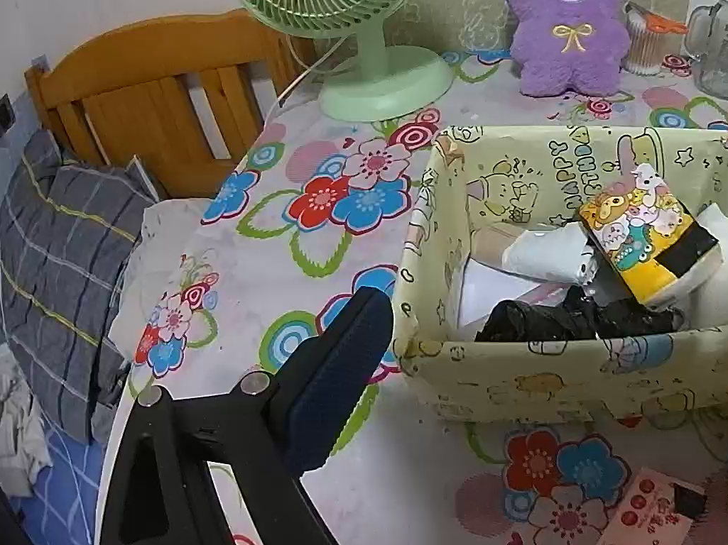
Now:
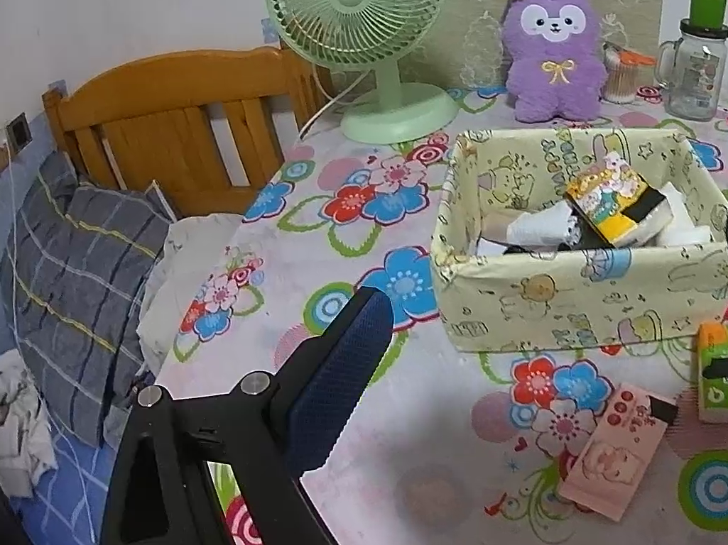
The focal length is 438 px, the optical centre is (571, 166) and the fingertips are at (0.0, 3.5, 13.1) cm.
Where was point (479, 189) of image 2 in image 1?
[468, 200]
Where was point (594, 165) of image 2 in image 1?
[619, 180]
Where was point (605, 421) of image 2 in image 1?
[618, 519]
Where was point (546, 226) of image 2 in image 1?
[553, 256]
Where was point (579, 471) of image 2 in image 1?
out of view
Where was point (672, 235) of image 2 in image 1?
[720, 289]
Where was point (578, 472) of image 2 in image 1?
out of view
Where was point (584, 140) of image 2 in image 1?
[605, 141]
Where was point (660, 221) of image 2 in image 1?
[705, 270]
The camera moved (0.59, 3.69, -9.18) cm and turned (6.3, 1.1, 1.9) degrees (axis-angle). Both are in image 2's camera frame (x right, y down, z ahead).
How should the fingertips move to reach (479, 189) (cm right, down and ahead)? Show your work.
Match in image 1: (468, 200)
Lens distortion: small
With the camera's turn undone = (468, 200) rotated by (-6.3, -1.1, -1.9) degrees = (459, 253)
Shift in y = 253 - 189 = 64 px
Pixels from centre = 253 - 166 = 87 px
Depth = (focal length * move down - pixels from centre * move ahead) / shift = (438 * 3.69 - 87 * (-9.18)) / 64 = (1616.22 - (-798.66)) / 64 = 2414.88 / 64 = 37.7 cm
Right of the camera = (x - centre x) * depth / focal length = (479 - 571) * 37.7 / 438 = -7.9 cm
Down from the camera = (y - centre y) * depth / focal length = (189 - 166) * 37.7 / 438 = 2.0 cm
Offset = (right, down, depth) - fingertips = (-7.9, 2.0, 37.7) - (0.0, 3.5, 13.1) = (-7.9, -1.5, 24.6) cm
Between the fingers? no
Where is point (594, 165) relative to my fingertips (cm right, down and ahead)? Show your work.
Match in image 1: (619, 180)
Lens distortion: small
With the camera's turn undone = (619, 180) rotated by (-6.3, -1.1, -1.9) degrees = (612, 227)
Shift in y = 227 - 165 = 62 px
Pixels from centre = 227 - 166 = 61 px
Depth = (focal length * move down - pixels from centre * move ahead) / shift = (438 * 3.69 - 61 * (-9.18)) / 62 = (1616.22 - (-559.98)) / 62 = 2176.2 / 62 = 35.1 cm
Right of the camera = (x - centre x) * depth / focal length = (594 - 571) * 35.1 / 438 = 1.8 cm
Down from the camera = (y - centre y) * depth / focal length = (165 - 166) * 35.1 / 438 = -0.1 cm
Offset = (right, down, depth) - fingertips = (1.8, -0.1, 35.1) - (0.0, 3.5, 13.1) = (1.8, -3.6, 22.0) cm
Between the fingers? no
